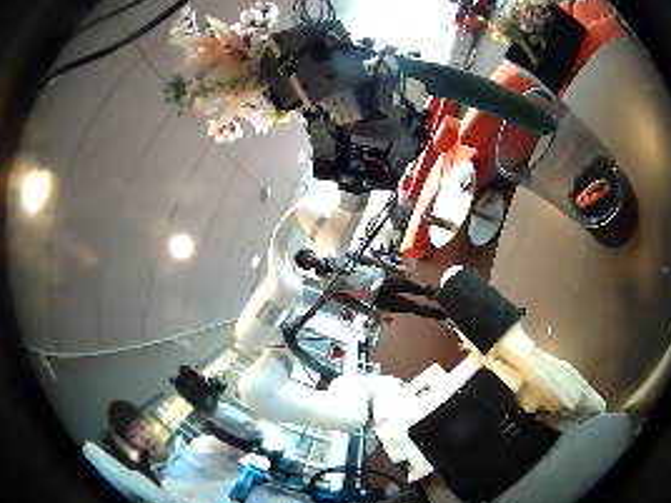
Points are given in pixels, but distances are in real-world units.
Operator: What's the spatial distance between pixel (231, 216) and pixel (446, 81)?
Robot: They're about 277.8 cm apart.
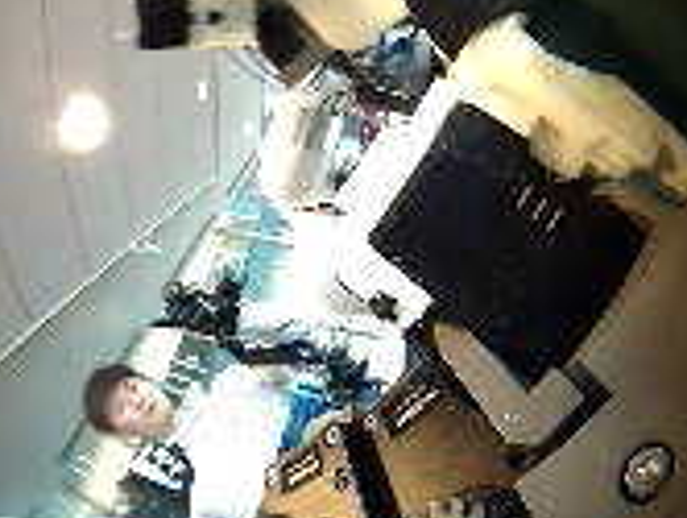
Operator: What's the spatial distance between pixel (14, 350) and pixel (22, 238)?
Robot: They're about 68.7 cm apart.
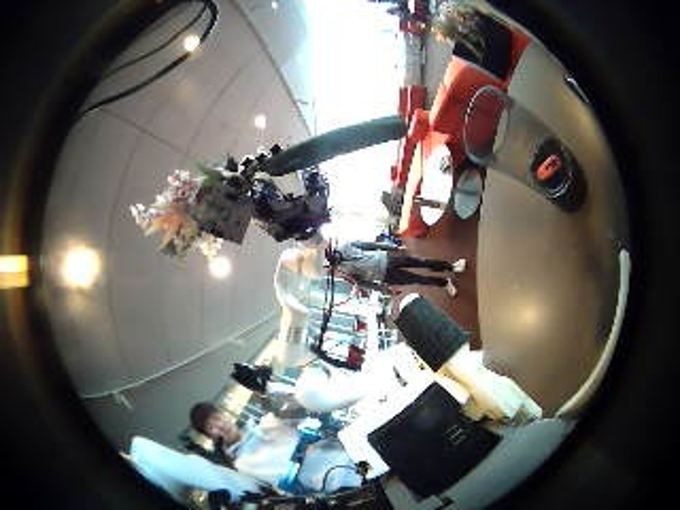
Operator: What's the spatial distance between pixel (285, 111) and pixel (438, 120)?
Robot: They're about 315.1 cm apart.
